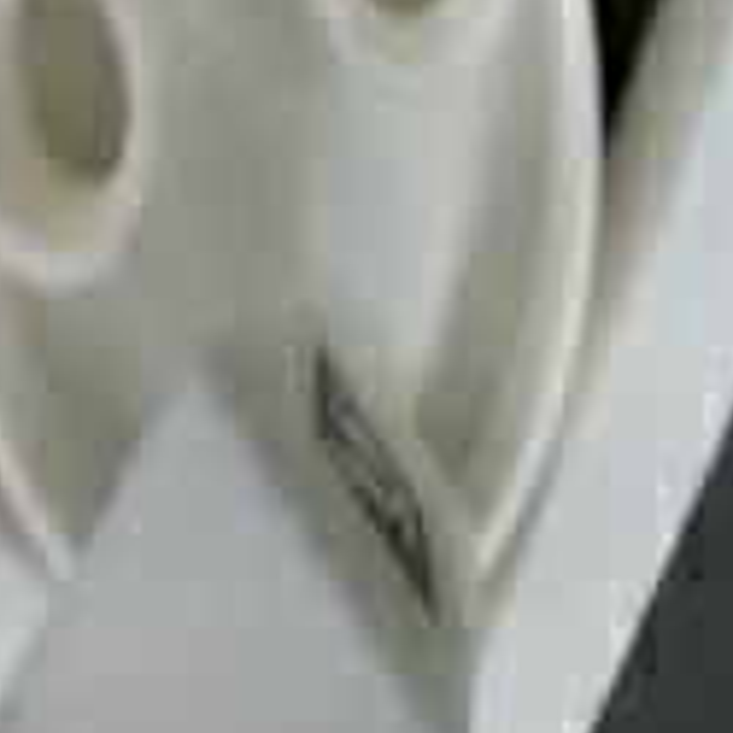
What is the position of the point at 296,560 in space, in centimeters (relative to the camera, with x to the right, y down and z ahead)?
(-0.7, 1.0, 8.5)

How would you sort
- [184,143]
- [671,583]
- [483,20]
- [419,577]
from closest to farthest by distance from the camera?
[419,577] < [483,20] < [184,143] < [671,583]

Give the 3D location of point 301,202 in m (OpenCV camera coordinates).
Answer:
(-0.011, -0.016, 0.163)

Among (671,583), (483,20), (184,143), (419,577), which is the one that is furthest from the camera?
(671,583)

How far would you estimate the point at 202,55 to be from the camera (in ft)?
0.519

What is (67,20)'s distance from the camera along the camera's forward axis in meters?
0.158

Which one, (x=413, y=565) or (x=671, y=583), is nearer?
(x=413, y=565)

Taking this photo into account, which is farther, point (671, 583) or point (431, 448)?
point (671, 583)

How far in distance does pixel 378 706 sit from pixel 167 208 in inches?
3.49

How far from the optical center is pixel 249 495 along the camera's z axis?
0.084 m

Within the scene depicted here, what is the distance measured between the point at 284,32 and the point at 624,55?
0.061 meters

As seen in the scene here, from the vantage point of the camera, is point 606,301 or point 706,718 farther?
point 706,718

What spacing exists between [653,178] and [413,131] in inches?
1.56

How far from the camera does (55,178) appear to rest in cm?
15.7

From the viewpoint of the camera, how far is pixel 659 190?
14.9 centimetres

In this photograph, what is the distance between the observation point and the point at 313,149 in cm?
16.2

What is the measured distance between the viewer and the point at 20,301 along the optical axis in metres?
0.157

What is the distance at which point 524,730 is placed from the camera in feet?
0.524

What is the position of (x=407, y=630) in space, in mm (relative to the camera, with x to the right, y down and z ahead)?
(4, 16, 97)

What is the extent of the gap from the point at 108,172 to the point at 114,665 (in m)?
0.086

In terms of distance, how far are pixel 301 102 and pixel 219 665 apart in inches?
3.33

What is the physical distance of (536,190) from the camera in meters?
0.155
